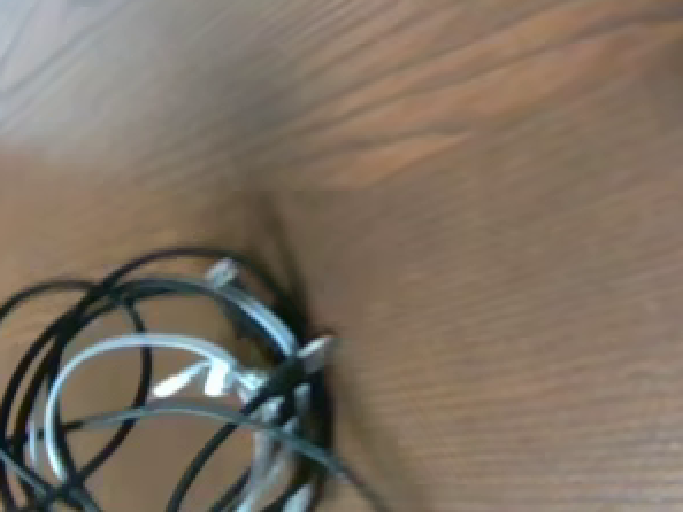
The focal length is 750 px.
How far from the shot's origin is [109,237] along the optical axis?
0.49 m

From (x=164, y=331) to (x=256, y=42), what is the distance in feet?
0.54

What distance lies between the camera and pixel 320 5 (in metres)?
0.35

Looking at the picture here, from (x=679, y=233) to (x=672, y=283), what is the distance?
0.01 meters

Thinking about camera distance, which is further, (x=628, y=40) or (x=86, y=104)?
(x=86, y=104)

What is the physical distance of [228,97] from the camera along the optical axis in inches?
15.81

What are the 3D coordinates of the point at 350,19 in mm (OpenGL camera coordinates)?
(5, 103, -334)

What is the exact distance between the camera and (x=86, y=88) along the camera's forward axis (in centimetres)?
54.5

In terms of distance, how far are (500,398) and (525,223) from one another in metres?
0.06

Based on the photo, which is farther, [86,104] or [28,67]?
[28,67]

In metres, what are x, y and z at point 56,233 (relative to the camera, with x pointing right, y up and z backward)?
(-0.206, 0.016, -0.560)

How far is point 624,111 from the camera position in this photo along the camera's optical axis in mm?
229

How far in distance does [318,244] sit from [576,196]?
13.0 cm

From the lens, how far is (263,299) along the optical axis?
14.19 inches

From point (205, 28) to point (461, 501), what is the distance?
0.30 meters

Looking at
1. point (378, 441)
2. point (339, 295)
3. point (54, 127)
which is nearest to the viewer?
point (378, 441)

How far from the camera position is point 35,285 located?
0.58m

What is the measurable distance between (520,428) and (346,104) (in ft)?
0.53

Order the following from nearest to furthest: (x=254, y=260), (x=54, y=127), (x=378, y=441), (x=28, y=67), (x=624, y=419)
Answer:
(x=624, y=419) → (x=378, y=441) → (x=254, y=260) → (x=54, y=127) → (x=28, y=67)

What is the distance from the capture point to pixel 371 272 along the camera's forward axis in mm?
307

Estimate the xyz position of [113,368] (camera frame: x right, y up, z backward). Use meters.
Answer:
(-0.140, -0.071, -0.470)

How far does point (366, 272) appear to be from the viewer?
309 mm

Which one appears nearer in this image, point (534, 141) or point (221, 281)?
point (534, 141)
